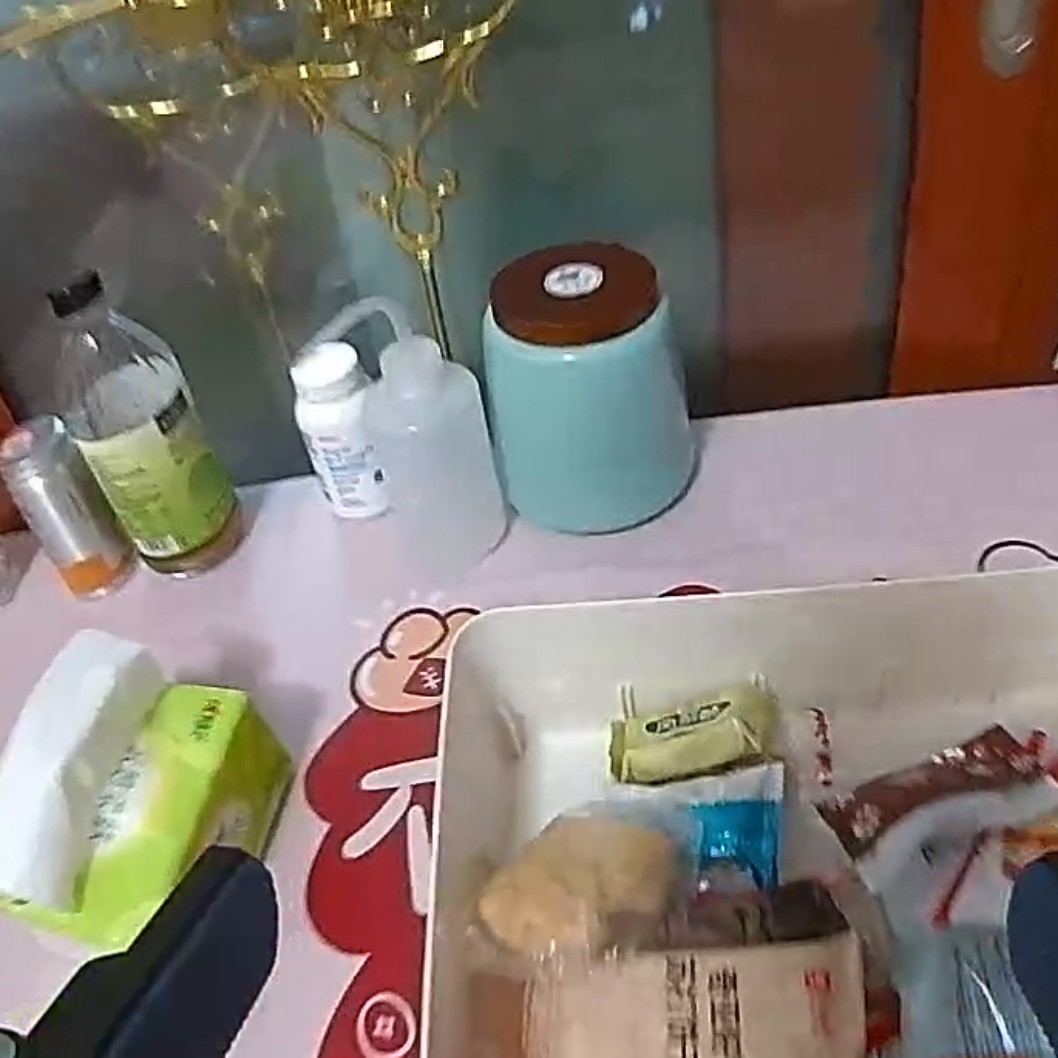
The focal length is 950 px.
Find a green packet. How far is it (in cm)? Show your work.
Position in the image: (692, 725)
Edge pixels: (610, 760), (778, 716)
Size in the image = sqrt((778 - 610)**2 + (760 - 716)**2) = 174 px
Actual size ~ 7.4 cm
Distance = focal length * actual size / size in the image = 950 * 7.4 / 174 = 40.4 cm
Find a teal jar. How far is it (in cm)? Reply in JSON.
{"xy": [583, 394], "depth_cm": 46.4}
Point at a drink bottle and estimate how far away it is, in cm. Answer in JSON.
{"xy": [144, 448], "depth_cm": 46.3}
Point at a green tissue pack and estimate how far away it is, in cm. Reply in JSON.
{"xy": [127, 788], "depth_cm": 35.5}
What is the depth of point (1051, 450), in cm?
56.2
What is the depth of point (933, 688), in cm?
43.1
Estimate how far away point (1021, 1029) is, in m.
0.301
